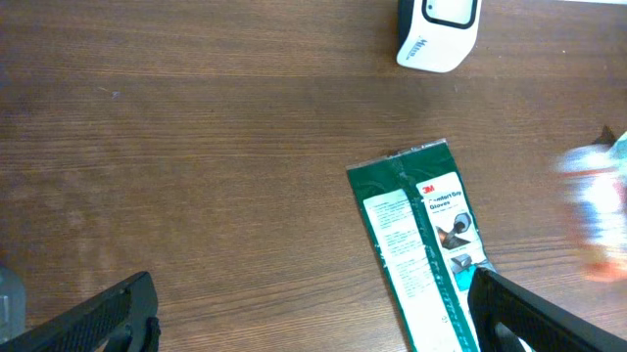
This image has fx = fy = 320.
> How far away is the long green packet at (408,186) from the hand's fingertips?
Roughly 307 millimeters.
> Is the white barcode scanner beyond where the jaws end up after a 700 millimeters advance along their pointing direction? (yes/no)
No
> Exercise: find the lateral displacement from the fingertips to the white barcode scanner.
Estimate: 150 millimeters right.
